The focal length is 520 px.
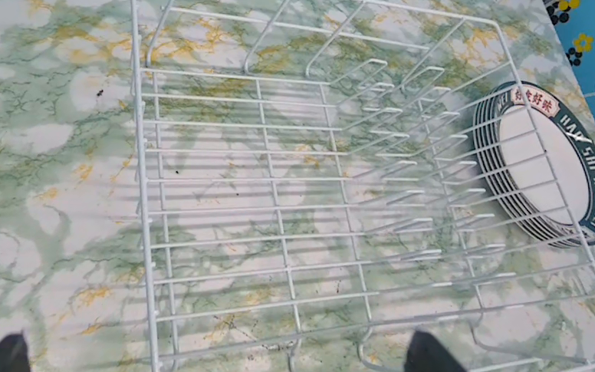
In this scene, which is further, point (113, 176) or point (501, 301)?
point (501, 301)

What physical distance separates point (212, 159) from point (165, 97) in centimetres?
7.3

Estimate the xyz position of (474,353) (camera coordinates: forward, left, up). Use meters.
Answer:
(0.612, -0.173, -0.151)

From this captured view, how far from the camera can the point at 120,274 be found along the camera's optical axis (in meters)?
0.428

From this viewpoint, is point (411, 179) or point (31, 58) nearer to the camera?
point (31, 58)

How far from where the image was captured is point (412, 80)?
69.3 cm

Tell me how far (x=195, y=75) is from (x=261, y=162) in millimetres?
107

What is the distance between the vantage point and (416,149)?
660 millimetres

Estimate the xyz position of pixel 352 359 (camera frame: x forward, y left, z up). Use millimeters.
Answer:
(529, -45, -140)

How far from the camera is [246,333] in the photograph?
47.7 centimetres

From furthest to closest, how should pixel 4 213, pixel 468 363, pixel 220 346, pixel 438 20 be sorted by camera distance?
pixel 438 20, pixel 468 363, pixel 220 346, pixel 4 213

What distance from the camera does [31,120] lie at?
0.414m

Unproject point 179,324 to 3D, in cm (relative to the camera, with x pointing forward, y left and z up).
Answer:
(44.6, 9.9, -10.2)

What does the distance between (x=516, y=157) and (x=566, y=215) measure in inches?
3.30

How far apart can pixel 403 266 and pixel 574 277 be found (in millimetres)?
270

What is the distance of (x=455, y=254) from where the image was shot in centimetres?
64.3

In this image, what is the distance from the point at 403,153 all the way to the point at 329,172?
0.118m

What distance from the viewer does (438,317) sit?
0.593 m

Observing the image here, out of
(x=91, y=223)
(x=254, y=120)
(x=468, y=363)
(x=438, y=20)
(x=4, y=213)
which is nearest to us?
(x=4, y=213)

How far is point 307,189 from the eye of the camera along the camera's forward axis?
1.817 feet

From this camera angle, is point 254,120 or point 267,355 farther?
point 254,120

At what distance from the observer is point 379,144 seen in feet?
2.065

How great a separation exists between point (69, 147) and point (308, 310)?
25.8 centimetres
